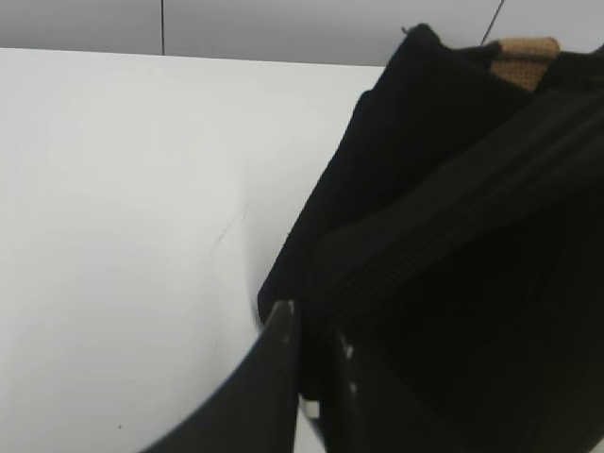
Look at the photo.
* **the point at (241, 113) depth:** 42.7 cm
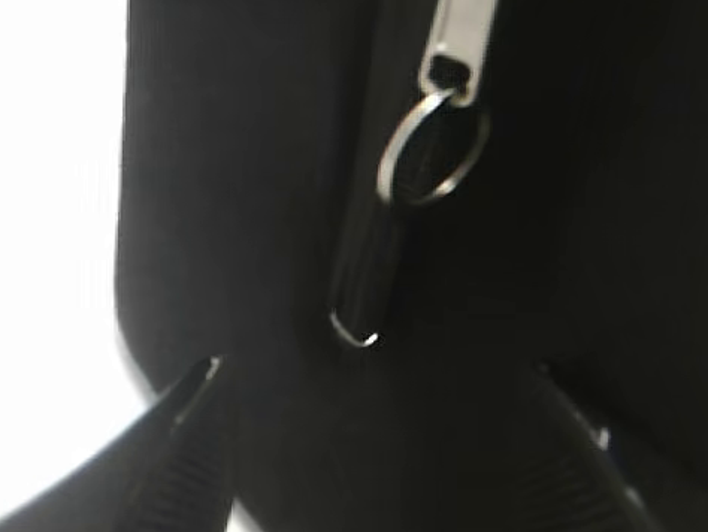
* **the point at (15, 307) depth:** 22.7 cm
